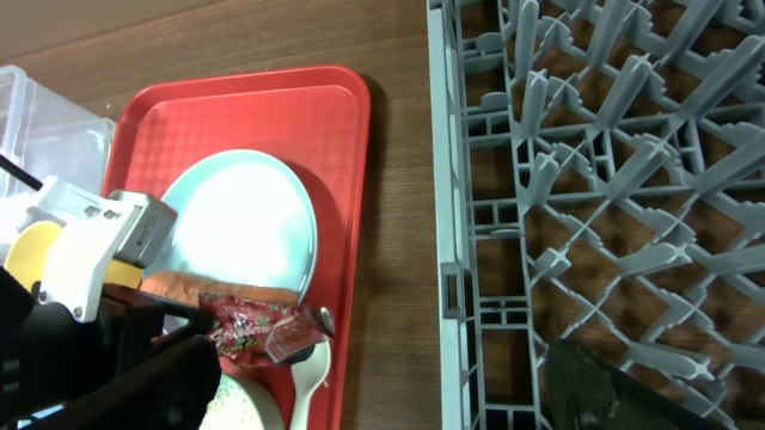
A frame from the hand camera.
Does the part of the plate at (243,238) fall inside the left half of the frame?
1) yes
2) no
1)
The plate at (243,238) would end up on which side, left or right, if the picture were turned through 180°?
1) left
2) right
2)
